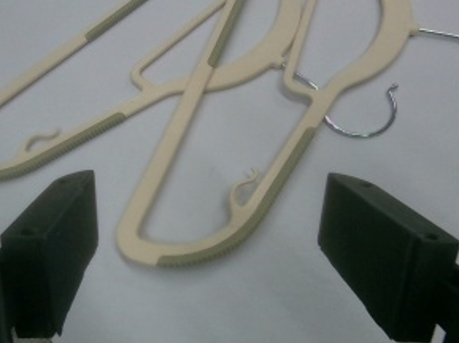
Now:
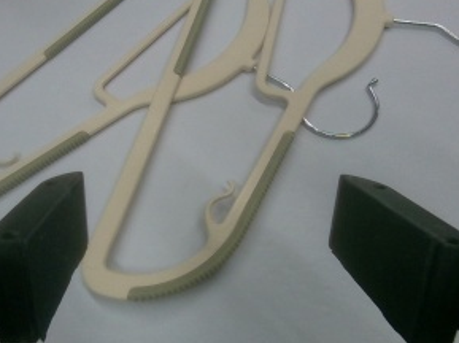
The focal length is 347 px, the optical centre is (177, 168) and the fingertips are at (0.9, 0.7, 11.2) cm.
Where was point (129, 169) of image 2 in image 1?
[162, 150]
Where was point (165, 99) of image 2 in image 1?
[198, 88]
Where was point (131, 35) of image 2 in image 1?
[167, 25]
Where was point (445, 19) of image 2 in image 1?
out of view
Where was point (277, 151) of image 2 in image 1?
[298, 145]
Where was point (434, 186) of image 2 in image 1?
[440, 188]
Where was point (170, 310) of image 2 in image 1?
[194, 278]
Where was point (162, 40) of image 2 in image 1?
[198, 31]
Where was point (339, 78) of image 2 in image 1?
[362, 81]
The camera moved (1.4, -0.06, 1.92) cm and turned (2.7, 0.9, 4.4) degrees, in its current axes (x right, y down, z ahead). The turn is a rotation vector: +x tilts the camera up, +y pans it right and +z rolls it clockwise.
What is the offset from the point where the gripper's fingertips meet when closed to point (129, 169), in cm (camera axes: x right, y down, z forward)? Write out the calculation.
Same point in image 1: (162, 150)
Lens distortion: small
Without the rotation = (162, 150) rotated by (-2.7, -0.9, -4.4) degrees = (156, 168)
Shift in x = 156 - 129 = 27 px
Pixels from centre = 156 - 177 = -21 px
Depth = (focal length * move right - pixels from centre * move ahead) / shift = (347 * 1.4 - (-21) * 1.92) / 27 = (485.8 - (-40.32)) / 27 = 526.12 / 27 = 19.5 cm
Right of the camera = (x - centre x) * depth / focal length = (129 - 177) * 19.5 / 347 = -2.7 cm
Down from the camera = (y - centre y) * depth / focal length = (169 - 168) * 19.5 / 347 = 0.1 cm
From the fingertips = (right, down, depth) - fingertips = (-2.7, 0.1, 19.5) - (0.9, 0.7, 11.2) = (-3.6, -0.6, 8.3) cm
If I closed now, would that point be between the fingertips? no
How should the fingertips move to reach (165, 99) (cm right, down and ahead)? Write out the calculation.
Same point in image 1: (198, 88)
Lens distortion: small
Without the rotation = (198, 88) rotated by (-2.7, -0.9, -4.4) degrees = (187, 104)
Shift in x = 187 - 165 = 22 px
Pixels from centre = 187 - 177 = 10 px
Depth = (focal length * move right - pixels from centre * move ahead) / shift = (347 * 1.4 - 10 * 1.92) / 22 = (485.8 - 19.2) / 22 = 466.6 / 22 = 21.2 cm
Right of the camera = (x - centre x) * depth / focal length = (165 - 177) * 21.2 / 347 = -0.7 cm
Down from the camera = (y - centre y) * depth / focal length = (99 - 168) * 21.2 / 347 = -4.2 cm
From the fingertips = (right, down, depth) - fingertips = (-0.7, -4.2, 21.2) - (0.9, 0.7, 11.2) = (-1.6, -4.9, 10.0) cm
If I closed now, would that point be between the fingertips? no
